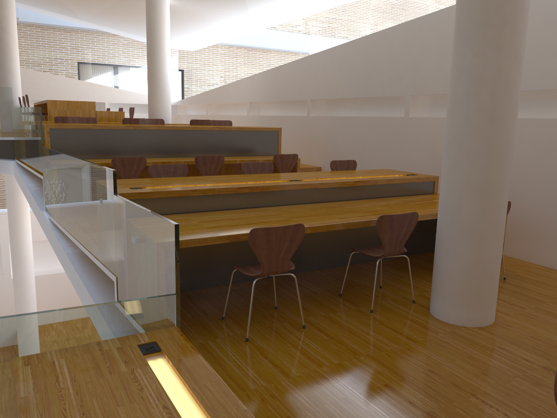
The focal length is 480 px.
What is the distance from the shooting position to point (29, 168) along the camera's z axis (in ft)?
21.4

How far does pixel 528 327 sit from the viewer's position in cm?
319

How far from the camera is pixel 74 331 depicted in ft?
7.66

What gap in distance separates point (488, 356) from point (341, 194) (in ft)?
6.45

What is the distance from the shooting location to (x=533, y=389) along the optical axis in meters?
2.44

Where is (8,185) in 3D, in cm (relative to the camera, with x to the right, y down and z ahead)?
(-564, -48, 1008)

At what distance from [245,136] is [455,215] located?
167 inches

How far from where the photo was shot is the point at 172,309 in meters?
2.53

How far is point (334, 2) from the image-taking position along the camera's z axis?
7.25 m

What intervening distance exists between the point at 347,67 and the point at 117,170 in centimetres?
355

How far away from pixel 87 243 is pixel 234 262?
1.31m

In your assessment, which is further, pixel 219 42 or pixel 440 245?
pixel 219 42

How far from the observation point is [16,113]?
23.5 feet

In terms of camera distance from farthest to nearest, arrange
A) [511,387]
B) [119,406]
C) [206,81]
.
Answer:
[206,81] > [511,387] > [119,406]

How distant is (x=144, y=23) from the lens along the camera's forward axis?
11.0 meters

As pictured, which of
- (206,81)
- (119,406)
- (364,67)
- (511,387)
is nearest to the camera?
(119,406)

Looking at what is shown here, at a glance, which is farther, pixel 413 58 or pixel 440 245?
pixel 413 58

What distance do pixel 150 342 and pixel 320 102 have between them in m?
6.15

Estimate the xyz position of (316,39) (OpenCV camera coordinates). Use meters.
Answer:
(0.61, -2.71, 7.71)

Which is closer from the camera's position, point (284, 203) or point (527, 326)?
point (527, 326)

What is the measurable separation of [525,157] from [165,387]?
13.5ft

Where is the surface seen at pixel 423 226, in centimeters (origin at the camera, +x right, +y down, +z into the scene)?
(147, 18, 489)

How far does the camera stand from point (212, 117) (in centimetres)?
1131
